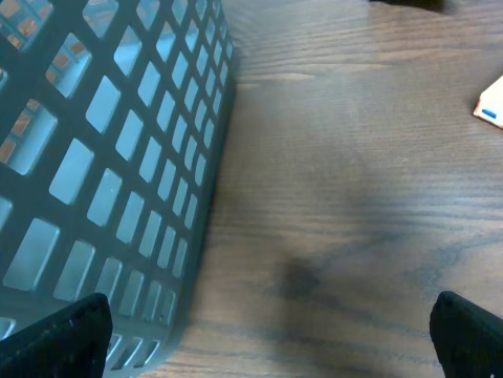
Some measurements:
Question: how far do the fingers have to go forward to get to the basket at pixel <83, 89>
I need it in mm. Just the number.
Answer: 70

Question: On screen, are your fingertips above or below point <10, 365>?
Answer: above

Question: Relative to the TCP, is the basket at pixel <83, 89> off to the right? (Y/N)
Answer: N

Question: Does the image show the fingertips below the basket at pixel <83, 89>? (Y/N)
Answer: Y

